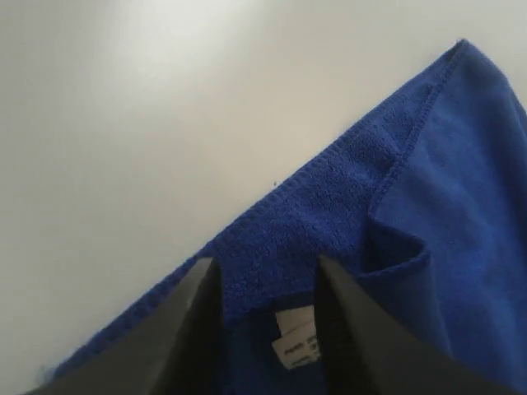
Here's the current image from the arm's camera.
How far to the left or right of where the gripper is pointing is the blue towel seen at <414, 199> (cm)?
right by 7.6cm
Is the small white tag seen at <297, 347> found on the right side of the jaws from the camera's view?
yep
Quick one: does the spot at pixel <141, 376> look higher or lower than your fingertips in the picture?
lower
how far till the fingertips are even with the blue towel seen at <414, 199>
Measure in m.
about 0.091m
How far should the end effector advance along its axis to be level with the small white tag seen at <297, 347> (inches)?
about 0.4in
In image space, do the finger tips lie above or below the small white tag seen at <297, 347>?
above
